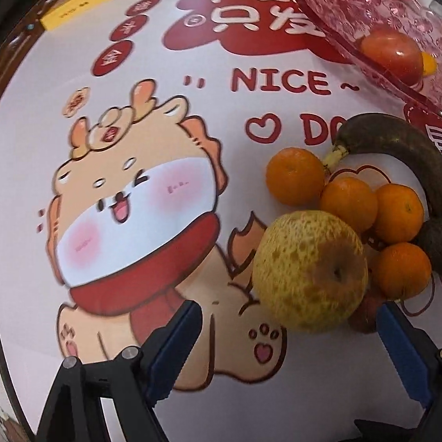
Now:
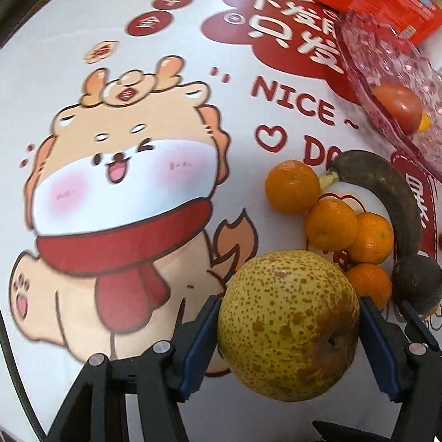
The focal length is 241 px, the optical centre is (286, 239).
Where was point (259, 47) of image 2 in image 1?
[227, 39]
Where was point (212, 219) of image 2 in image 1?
[221, 231]
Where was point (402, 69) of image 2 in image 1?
[390, 14]
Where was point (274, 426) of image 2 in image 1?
[326, 420]
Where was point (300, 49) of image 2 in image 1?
[272, 27]
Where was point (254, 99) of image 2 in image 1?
[236, 94]
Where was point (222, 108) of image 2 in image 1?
[204, 114]
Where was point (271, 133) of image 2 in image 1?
[262, 124]
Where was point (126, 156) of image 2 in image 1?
[125, 194]
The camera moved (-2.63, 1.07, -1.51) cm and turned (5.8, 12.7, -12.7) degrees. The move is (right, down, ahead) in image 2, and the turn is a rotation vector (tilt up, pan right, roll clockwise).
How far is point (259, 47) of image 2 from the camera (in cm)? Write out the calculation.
Match in image 1: (227, 39)
Lens distortion: too large to triangulate
Estimated depth: about 20.5 cm
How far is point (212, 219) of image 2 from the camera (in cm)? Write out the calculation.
Match in image 1: (221, 231)
Lens distortion: small
Without the rotation = (221, 231) rotated by (-5.8, -12.7, 12.7) degrees = (161, 234)
Parallax in x = 161 - 212 = -51 px
Pixels from centre = 161 - 286 = -125 px
Depth = (focal length * move right - pixels from centre * move ahead) / parallax = (241 * (-2.63) - (-125) * (-1.51)) / (-51) = (-633.83 - 188.75) / (-51) = -822.58 / (-51) = 16.1 cm
